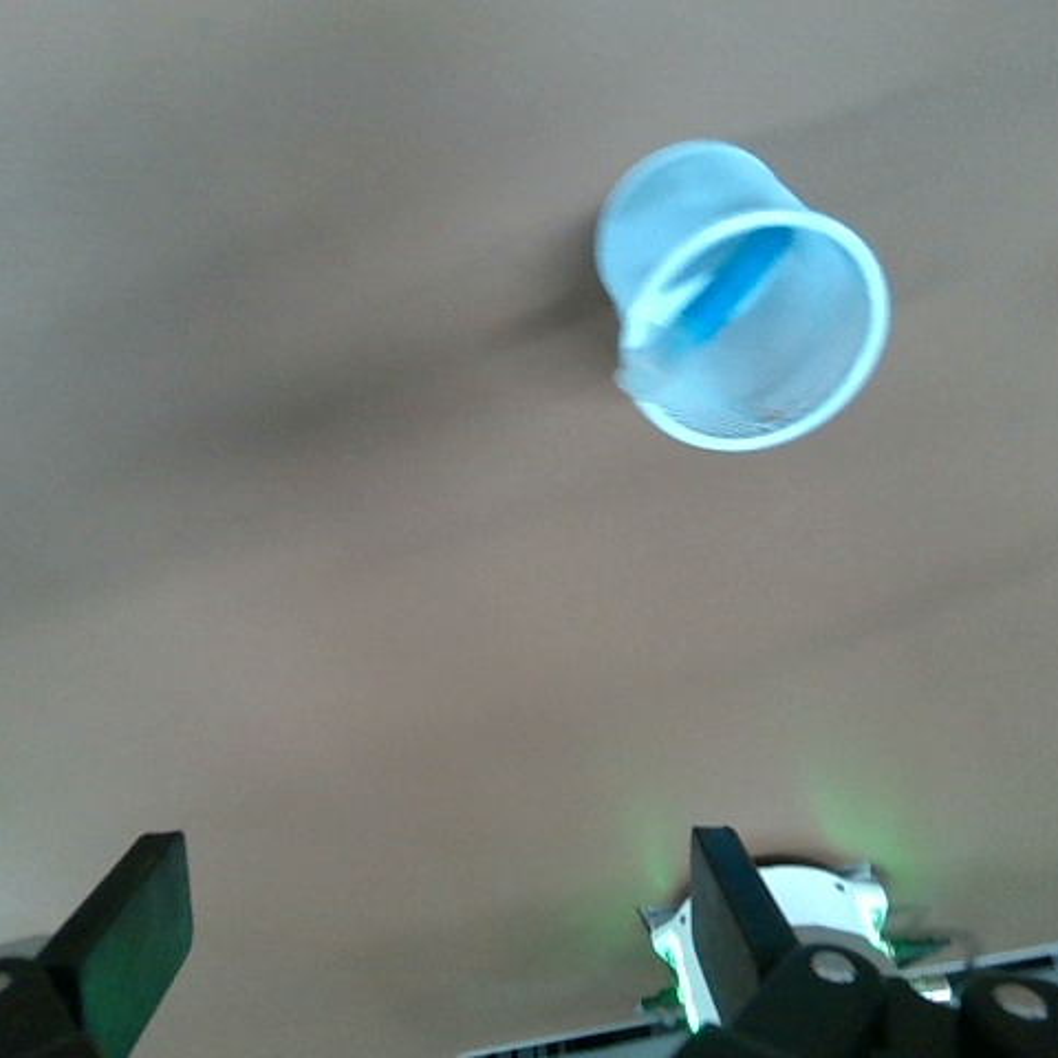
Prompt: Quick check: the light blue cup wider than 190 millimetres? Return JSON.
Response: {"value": false}

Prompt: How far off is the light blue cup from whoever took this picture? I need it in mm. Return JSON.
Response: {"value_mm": 375}

